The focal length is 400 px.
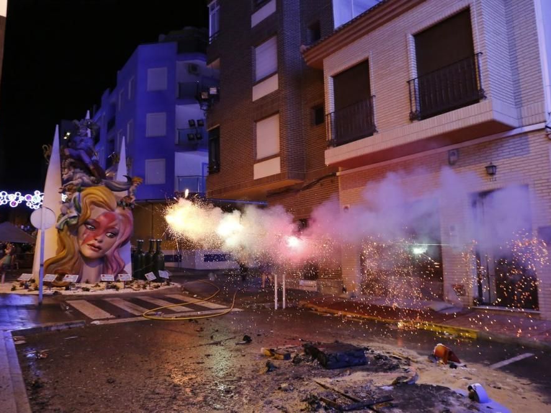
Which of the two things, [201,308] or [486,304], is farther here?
[201,308]

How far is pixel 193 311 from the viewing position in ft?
35.6

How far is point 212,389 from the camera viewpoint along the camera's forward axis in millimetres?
4842

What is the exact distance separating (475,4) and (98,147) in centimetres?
3824

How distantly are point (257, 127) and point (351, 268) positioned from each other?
725 centimetres

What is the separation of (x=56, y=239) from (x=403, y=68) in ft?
49.2

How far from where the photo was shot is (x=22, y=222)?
7064cm

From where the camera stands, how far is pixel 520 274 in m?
9.07

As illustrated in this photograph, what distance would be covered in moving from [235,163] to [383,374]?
1366 centimetres

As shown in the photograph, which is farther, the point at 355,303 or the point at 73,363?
the point at 355,303

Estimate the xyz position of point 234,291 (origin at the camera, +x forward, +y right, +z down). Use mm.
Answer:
(15298, -1572, 3261)

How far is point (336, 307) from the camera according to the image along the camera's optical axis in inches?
422

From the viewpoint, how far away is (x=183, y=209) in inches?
1012

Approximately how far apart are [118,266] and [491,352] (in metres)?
15.0

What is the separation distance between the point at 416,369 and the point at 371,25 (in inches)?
398

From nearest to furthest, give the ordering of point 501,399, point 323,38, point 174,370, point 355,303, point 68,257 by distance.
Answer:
point 501,399 → point 174,370 → point 355,303 → point 323,38 → point 68,257

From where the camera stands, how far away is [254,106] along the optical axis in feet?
55.2

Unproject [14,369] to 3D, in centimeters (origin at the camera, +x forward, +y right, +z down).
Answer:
(541, -347, 217)

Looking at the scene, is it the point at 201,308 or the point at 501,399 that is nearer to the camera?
the point at 501,399

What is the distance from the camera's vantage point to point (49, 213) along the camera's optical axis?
11.9m

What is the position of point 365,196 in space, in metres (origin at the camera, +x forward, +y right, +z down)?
(12.44, 2.83, -0.32)

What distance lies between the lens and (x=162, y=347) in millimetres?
6969

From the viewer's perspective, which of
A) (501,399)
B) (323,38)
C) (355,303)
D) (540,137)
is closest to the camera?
(501,399)
